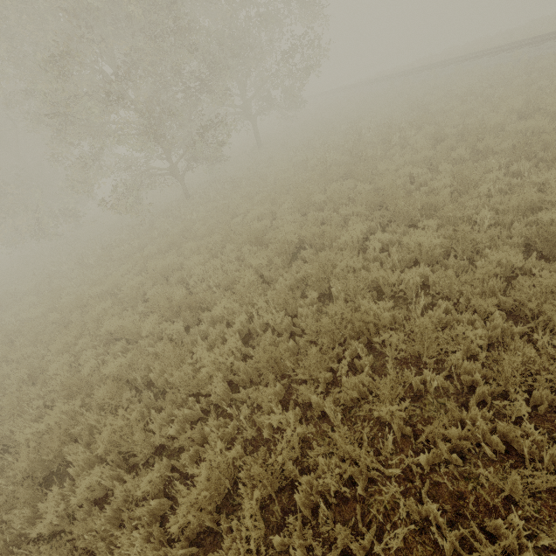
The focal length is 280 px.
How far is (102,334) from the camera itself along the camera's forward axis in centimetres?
718

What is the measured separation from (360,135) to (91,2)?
1102cm

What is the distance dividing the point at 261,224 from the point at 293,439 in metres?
7.01

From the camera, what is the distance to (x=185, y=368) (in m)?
5.07

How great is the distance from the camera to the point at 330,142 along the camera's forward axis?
1493 cm

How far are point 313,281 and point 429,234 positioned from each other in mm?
2486

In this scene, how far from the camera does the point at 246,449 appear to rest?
3.95 metres

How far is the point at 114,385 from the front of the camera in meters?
5.63

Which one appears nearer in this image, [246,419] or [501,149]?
[246,419]

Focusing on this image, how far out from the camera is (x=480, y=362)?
358 cm

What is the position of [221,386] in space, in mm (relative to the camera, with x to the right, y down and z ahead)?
(-911, 1756, 4529)

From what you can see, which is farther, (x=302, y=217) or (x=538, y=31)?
(x=538, y=31)

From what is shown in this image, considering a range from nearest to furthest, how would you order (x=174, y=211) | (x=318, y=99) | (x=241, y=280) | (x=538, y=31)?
1. (x=241, y=280)
2. (x=174, y=211)
3. (x=538, y=31)
4. (x=318, y=99)

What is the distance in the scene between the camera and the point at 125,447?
4.43 m

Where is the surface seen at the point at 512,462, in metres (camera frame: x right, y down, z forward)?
(2.42, 1.90, 2.88)

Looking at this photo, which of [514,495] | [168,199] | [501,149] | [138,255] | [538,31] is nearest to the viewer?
[514,495]

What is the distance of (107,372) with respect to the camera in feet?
18.3

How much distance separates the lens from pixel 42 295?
11.2 m

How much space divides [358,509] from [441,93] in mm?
18515

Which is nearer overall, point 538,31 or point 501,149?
point 501,149

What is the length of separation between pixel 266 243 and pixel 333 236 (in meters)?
2.28
